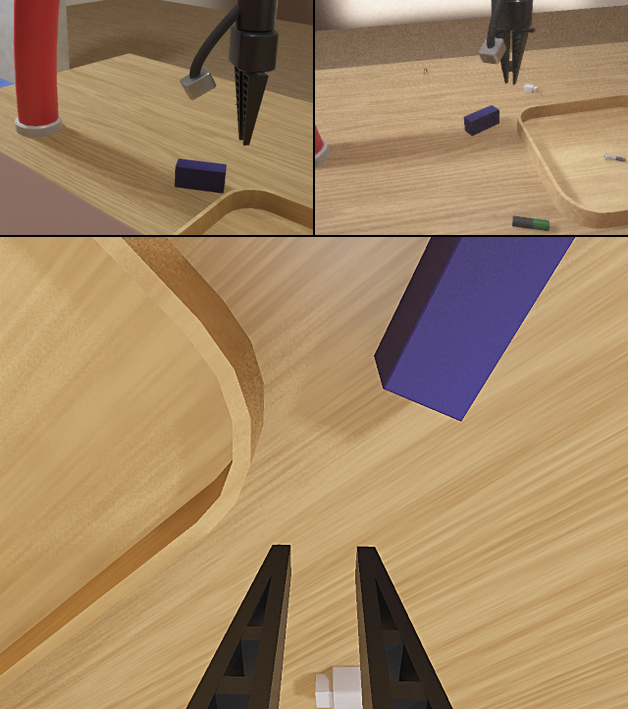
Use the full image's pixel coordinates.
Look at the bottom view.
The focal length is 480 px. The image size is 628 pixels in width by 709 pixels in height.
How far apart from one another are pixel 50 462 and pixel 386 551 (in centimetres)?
15.2

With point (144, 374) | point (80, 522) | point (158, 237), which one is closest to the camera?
point (158, 237)

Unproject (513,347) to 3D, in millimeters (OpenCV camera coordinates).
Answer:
(72, -46, 172)

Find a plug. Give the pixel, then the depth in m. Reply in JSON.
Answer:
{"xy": [339, 688], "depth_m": 0.245}

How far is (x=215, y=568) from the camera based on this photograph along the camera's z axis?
0.749 ft

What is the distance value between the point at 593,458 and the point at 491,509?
0.144 feet

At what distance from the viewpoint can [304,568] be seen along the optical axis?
22.6 centimetres

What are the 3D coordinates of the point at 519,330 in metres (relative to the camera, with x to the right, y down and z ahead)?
(0.073, -0.051, 0.170)

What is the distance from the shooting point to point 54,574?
23.0 centimetres

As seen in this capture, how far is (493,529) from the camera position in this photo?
212 millimetres

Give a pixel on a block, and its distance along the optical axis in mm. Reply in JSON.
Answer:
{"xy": [462, 316], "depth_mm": 132}

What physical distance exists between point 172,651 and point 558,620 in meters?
0.202

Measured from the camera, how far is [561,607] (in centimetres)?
23.3

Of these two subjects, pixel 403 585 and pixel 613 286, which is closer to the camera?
pixel 613 286

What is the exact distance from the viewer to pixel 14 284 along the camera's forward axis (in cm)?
16.5

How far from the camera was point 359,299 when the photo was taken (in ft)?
0.546

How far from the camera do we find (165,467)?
19.9cm

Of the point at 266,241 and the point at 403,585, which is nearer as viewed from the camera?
the point at 266,241

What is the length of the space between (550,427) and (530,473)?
21mm
